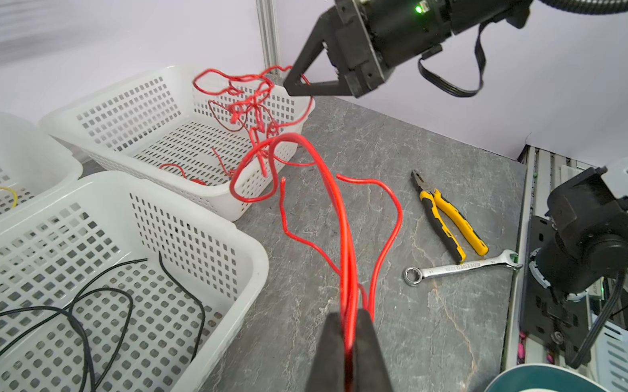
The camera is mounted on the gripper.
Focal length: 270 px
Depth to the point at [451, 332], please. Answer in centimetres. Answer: 31.3 cm, roughly.
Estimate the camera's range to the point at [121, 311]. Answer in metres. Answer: 0.345 m.
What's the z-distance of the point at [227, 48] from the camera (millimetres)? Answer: Around 712 mm.
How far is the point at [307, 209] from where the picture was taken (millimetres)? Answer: Roughly 443 mm.
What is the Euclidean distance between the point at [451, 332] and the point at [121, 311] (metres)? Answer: roughly 0.382 m
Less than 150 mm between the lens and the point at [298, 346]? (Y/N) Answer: N
